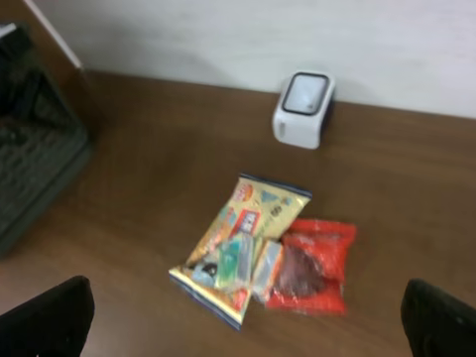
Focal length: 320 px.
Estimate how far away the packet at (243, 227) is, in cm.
49.0
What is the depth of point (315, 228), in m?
0.469
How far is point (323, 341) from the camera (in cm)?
40.7
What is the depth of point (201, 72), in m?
0.791
